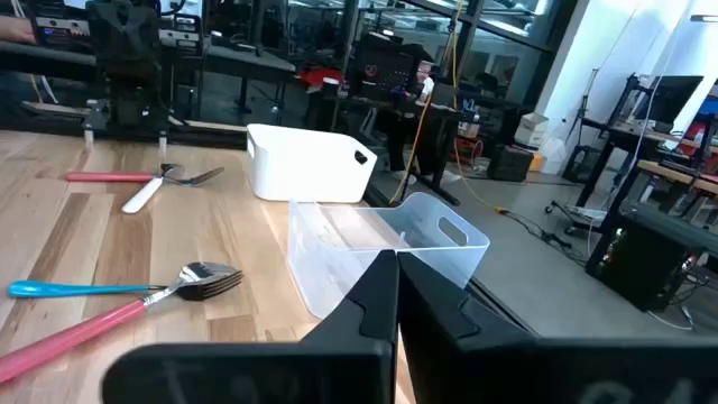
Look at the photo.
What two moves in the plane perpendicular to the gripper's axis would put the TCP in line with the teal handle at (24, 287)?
The gripper should go 28.1 centimetres left and 10.8 centimetres down.

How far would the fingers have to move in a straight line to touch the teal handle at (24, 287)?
Close to 33.6 centimetres.

